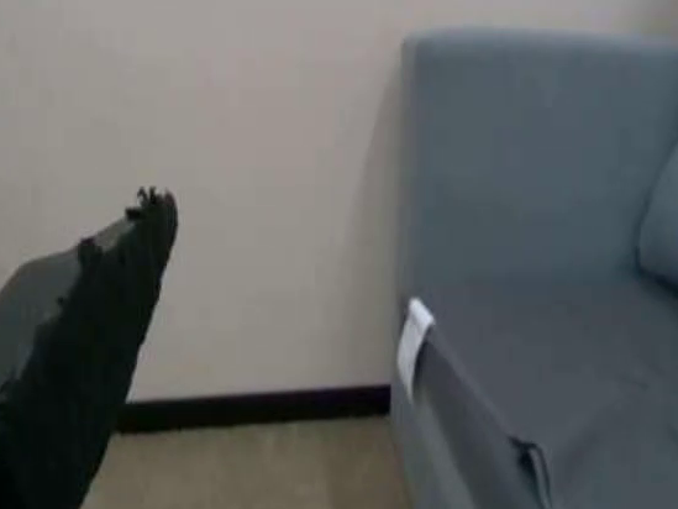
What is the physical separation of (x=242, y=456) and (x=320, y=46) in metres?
0.567

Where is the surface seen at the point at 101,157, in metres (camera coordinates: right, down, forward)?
(-0.408, -0.127, 1.055)

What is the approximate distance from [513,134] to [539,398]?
45.0 centimetres

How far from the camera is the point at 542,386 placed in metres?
0.623

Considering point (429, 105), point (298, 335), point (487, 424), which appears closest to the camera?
point (487, 424)

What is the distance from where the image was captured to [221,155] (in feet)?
3.536

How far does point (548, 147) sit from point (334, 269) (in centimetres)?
42.7

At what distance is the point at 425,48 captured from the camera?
961 millimetres

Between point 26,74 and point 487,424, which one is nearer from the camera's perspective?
point 487,424

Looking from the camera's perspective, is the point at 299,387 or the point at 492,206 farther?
the point at 299,387

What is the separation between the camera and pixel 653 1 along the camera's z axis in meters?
1.105

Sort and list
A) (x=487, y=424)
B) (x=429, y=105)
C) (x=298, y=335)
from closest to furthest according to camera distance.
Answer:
(x=487, y=424) < (x=429, y=105) < (x=298, y=335)

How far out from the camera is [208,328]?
3.732 feet

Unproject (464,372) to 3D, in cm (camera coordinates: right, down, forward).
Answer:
(13.9, 9.7, 65.6)

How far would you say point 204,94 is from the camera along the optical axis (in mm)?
1054

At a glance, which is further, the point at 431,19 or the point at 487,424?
the point at 431,19

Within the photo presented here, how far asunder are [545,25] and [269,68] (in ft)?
1.697

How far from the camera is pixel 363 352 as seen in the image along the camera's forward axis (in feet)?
3.900

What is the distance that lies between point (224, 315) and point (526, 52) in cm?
64.4

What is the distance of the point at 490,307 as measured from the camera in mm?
831

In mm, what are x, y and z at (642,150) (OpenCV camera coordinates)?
(511, -132, 969)

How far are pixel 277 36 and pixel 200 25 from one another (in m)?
0.130

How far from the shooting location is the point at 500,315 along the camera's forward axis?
80.3 centimetres
